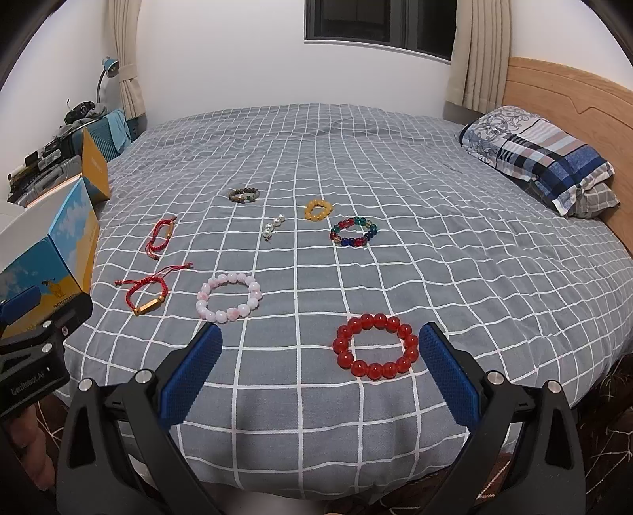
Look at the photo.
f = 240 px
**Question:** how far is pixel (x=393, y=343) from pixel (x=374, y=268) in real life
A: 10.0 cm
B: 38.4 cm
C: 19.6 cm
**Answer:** A: 10.0 cm

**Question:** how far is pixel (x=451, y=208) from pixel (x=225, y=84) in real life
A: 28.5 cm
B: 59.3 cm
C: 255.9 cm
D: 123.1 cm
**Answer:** D: 123.1 cm

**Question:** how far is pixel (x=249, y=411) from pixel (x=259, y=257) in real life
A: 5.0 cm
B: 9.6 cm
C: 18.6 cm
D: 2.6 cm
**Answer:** C: 18.6 cm

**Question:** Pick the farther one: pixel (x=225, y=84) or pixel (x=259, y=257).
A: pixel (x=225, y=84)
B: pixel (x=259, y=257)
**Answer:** A: pixel (x=225, y=84)

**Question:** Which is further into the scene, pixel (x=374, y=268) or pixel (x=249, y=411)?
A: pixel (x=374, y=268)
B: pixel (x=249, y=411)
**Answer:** A: pixel (x=374, y=268)

